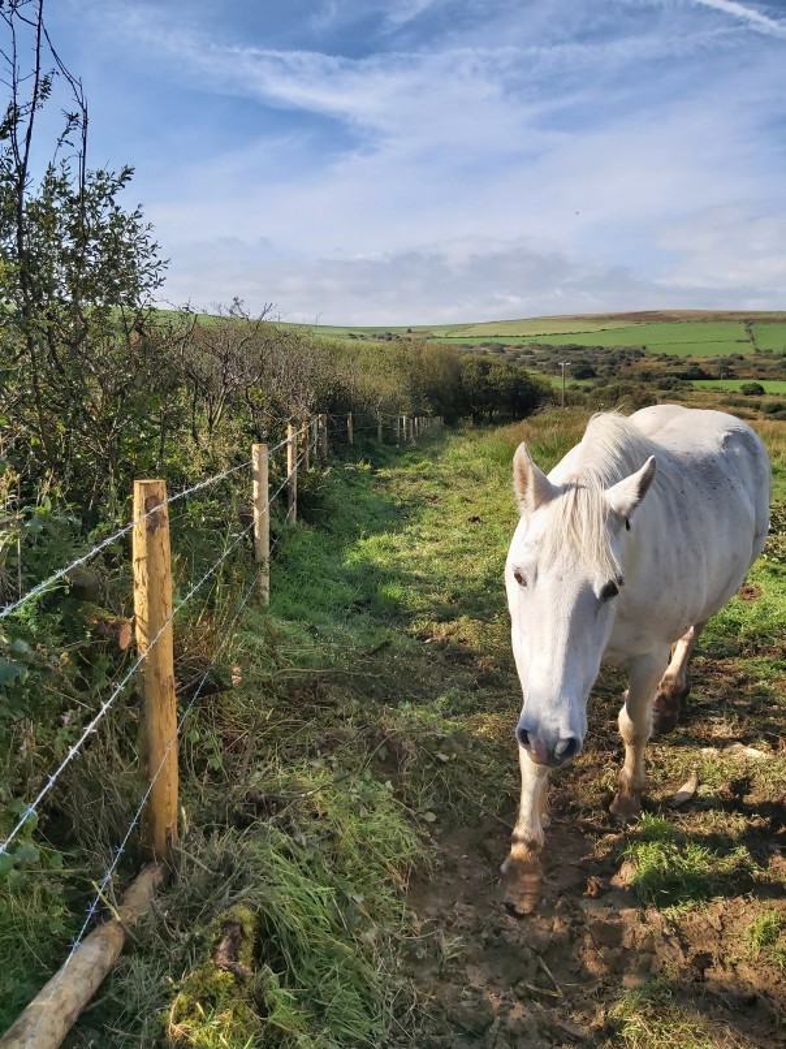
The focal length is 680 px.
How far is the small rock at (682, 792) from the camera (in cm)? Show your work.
Endpoints: (698, 775), (671, 807)
Actual size ≈ 22.7 cm
Apparent size = √((698 - 671)² + (807 - 775)²) = 42 px
Distance from the camera = focal length · actual size / apparent size = 680 · 22.7 / 42 = 367.5 cm
